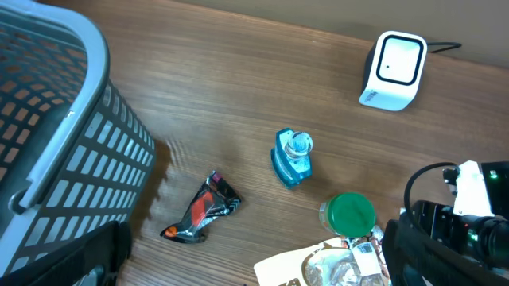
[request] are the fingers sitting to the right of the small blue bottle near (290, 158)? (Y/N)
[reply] N
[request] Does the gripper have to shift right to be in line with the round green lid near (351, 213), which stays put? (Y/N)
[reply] Y
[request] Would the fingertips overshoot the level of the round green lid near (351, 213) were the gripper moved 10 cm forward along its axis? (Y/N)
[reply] N
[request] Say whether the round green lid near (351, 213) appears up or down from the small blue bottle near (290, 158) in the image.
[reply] down
